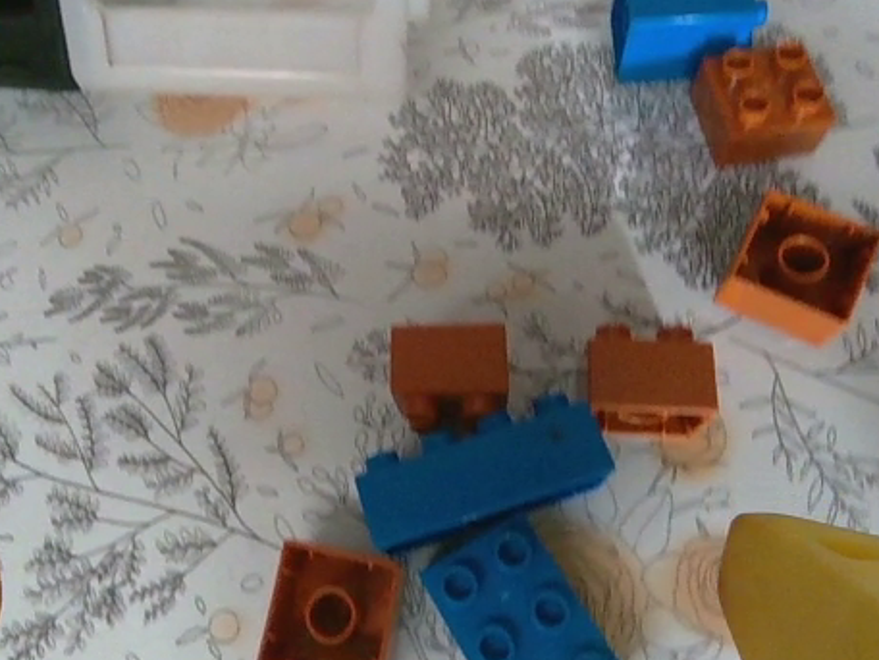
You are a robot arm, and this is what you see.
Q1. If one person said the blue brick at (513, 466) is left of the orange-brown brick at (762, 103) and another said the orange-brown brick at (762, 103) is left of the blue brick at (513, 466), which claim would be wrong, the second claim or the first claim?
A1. the second claim

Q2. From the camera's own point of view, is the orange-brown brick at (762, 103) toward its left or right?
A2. right

